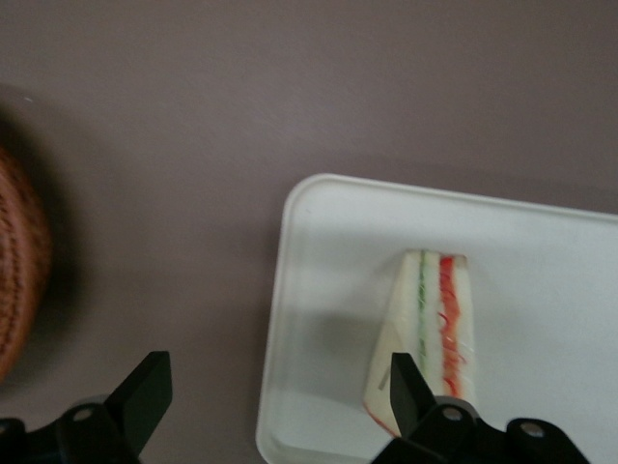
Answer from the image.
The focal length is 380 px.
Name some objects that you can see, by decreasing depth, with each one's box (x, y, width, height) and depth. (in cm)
1. white tray: [257, 175, 361, 289], 30.0 cm
2. brown woven basket: [0, 147, 51, 234], 26.1 cm

